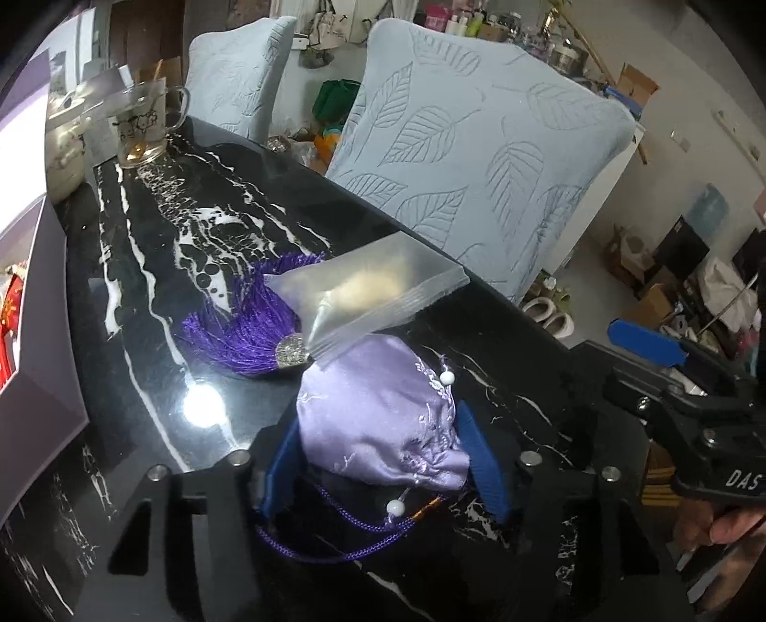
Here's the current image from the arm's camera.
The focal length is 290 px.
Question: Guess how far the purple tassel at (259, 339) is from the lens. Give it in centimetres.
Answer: 14.1 cm

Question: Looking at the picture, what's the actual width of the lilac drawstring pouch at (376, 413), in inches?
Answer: 2.3 in

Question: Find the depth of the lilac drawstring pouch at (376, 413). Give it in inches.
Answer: 3.7 in

